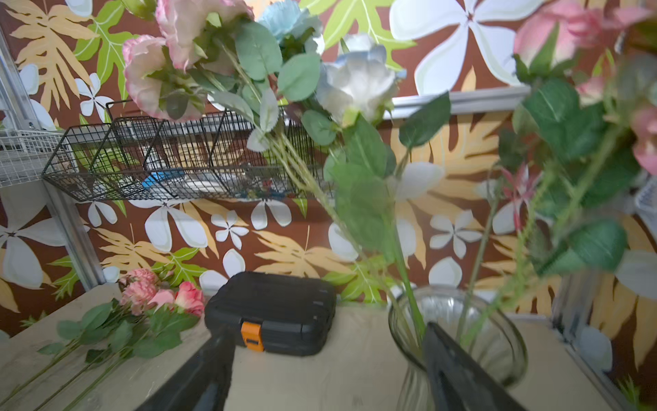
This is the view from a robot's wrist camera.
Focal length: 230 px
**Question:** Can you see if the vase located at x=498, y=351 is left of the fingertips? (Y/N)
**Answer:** N.

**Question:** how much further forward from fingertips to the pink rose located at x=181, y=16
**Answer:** 0.136 m.

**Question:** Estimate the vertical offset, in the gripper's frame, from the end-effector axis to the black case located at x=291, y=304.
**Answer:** 0.264 m down.

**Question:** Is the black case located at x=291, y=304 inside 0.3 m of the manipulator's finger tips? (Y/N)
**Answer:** N.

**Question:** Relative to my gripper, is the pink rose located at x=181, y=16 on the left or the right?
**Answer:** Left.

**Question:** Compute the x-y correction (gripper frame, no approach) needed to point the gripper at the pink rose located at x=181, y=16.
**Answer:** 0.104 m left, then 0.126 m up.

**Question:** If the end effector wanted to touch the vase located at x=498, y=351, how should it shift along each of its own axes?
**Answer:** 0.127 m right, then 0.081 m down, then 0.047 m forward.

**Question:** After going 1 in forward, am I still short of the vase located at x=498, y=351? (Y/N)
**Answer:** Y.

